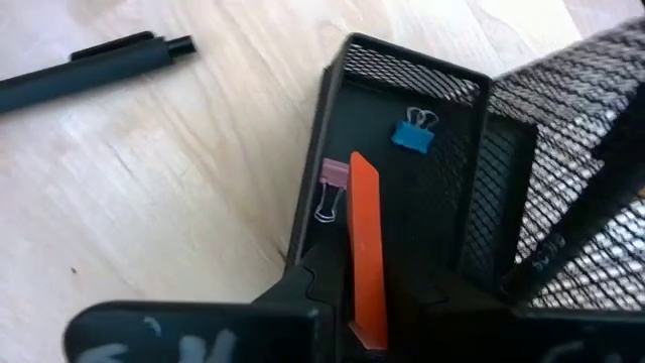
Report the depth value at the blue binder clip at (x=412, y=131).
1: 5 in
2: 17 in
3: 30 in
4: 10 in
1: 5 in
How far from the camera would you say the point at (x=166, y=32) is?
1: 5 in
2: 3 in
1: 5 in
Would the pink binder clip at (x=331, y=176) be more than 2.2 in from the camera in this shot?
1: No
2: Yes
2: Yes
